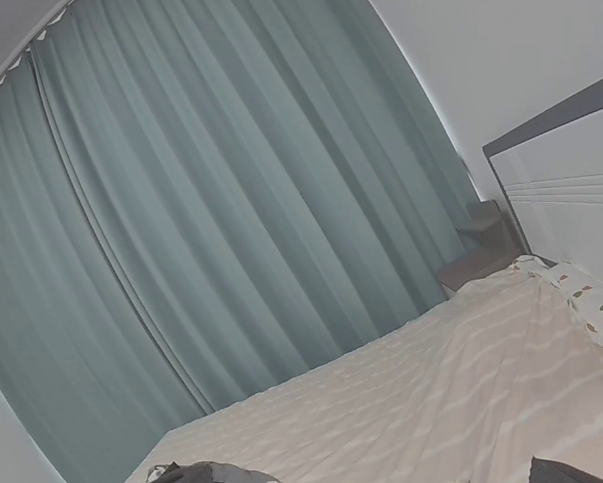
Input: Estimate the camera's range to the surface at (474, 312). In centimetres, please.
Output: Maybe 74.3 cm.
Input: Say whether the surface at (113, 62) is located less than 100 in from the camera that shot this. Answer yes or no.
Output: Yes.
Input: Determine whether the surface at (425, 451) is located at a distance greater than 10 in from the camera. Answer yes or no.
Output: Yes.
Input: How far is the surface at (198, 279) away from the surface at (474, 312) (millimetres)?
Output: Looks like 1311 mm.
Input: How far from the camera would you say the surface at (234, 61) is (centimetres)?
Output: Its depth is about 157.6 cm.
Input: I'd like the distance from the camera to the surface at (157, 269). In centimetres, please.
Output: Close to 169.2 cm.
